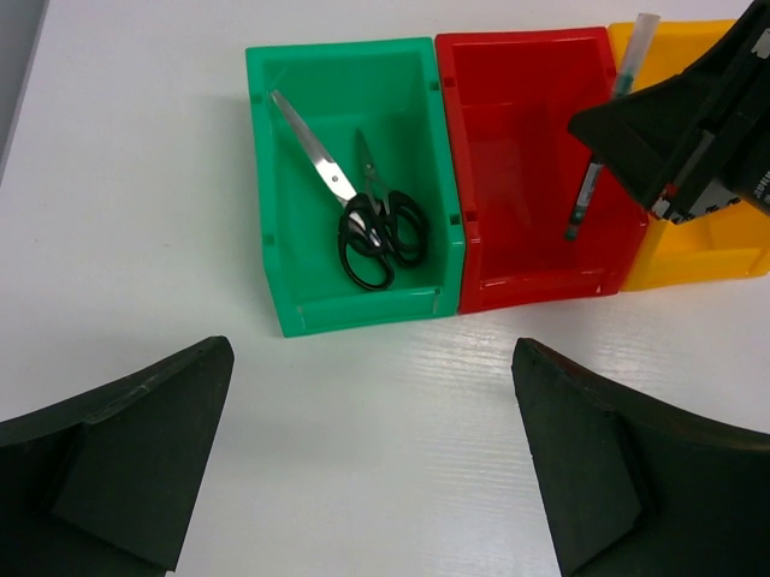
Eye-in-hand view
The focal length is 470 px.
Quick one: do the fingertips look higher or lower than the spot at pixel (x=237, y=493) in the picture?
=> The fingertips are higher in the picture.
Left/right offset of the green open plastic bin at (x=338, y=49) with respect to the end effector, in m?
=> Probably 0.025 metres left.
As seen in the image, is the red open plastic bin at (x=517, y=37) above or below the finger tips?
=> In the image, the red open plastic bin at (x=517, y=37) is above the finger tips.
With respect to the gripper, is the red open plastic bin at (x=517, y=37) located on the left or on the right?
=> Easy: right.
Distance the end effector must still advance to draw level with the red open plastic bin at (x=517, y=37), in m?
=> 0.244 metres or so.
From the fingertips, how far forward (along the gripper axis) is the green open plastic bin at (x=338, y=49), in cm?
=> 22.6 centimetres in the pointing direction.
